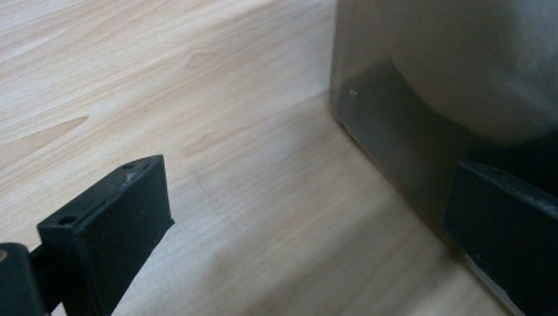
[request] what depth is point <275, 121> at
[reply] 6.3 in
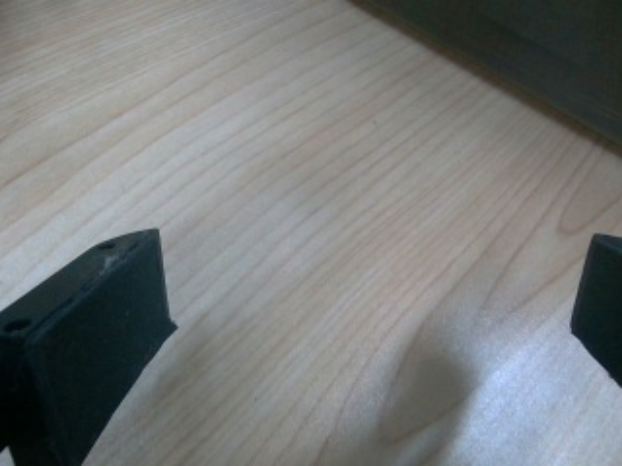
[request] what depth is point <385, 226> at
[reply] 5.1 in
